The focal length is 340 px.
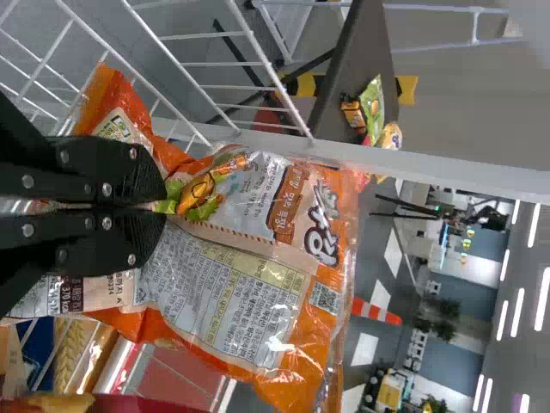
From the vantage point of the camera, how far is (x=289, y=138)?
274mm

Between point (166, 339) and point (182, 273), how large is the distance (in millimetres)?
32

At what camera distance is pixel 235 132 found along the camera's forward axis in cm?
30.6

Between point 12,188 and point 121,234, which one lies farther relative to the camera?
point 121,234

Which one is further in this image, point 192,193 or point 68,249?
point 192,193

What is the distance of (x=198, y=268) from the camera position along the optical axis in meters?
0.16

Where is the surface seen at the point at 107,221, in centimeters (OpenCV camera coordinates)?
(-6.4, 0.6, 12.6)

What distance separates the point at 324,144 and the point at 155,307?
0.542 feet

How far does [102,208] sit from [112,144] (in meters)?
0.02

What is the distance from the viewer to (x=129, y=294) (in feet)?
0.52

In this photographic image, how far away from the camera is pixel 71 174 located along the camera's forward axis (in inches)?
4.50

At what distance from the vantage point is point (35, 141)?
10.2 centimetres

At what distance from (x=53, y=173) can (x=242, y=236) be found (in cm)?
7.9

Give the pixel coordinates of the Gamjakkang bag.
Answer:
[233, 301]

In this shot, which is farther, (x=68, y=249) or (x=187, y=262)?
(x=187, y=262)

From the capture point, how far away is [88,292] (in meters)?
0.14

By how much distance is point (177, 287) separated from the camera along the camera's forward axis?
159 mm

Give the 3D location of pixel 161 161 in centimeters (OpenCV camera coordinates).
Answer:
(-6.0, -2.2, 17.3)
